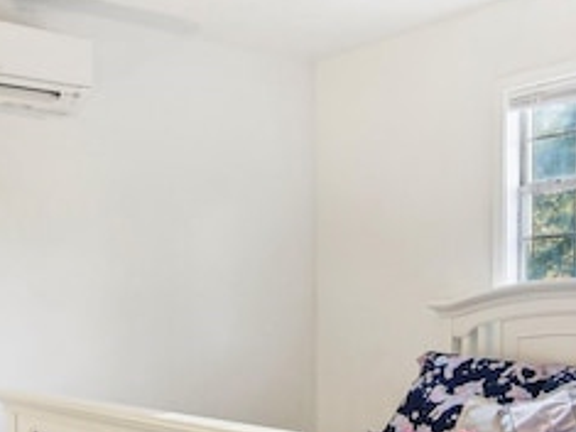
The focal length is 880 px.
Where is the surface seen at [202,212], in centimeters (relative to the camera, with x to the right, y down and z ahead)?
(-39, -1, 422)

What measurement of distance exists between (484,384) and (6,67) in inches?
85.8

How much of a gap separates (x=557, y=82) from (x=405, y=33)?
92 cm

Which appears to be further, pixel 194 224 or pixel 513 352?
pixel 194 224

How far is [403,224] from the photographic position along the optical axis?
4.13 metres

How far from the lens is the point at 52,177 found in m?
3.79

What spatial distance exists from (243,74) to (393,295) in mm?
1310

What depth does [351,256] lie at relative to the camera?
4396 mm

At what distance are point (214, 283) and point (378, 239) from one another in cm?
81

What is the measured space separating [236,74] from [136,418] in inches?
105

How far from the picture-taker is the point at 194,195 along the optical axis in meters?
4.20

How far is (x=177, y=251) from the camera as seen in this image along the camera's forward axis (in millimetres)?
4112

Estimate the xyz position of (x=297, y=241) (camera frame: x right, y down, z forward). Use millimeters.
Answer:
(60, 139, 4554)

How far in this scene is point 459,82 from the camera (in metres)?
3.92

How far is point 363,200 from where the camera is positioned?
172 inches

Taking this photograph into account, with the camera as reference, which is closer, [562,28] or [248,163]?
[562,28]

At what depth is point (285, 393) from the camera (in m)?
4.41

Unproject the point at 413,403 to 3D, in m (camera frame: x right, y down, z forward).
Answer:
(0.50, 0.75, 3.40)

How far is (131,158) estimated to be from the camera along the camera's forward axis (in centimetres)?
402

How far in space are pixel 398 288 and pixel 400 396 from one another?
0.51 m
